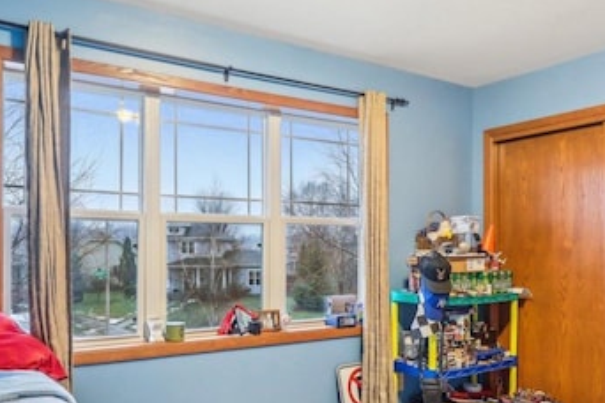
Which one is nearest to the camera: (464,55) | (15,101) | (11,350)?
(11,350)

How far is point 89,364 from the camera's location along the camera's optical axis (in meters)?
2.46

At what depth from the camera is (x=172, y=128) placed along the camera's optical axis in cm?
300

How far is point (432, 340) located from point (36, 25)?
9.20ft

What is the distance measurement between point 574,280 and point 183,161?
267 centimetres

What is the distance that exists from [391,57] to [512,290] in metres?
1.81

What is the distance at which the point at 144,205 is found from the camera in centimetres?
285

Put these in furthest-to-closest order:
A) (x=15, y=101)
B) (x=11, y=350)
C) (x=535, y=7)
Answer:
(x=535, y=7)
(x=15, y=101)
(x=11, y=350)

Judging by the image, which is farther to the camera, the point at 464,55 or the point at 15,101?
the point at 464,55

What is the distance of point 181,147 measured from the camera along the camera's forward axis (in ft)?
9.94

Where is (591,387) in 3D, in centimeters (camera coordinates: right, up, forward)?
(186, -122, 355)

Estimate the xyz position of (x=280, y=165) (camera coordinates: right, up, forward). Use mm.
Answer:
(-150, 217, 3389)

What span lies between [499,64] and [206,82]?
2.06 meters

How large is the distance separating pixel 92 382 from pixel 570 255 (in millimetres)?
3121

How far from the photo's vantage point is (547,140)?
13.0 feet

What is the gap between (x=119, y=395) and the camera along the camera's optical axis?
2542mm

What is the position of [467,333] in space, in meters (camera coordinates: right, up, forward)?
(1.13, -0.92, 3.74)

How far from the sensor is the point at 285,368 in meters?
3.15

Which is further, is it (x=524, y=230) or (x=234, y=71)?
(x=524, y=230)

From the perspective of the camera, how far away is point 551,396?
147 inches

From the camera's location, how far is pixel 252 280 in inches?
128

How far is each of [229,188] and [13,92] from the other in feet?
4.07

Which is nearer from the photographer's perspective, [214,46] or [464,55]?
[214,46]
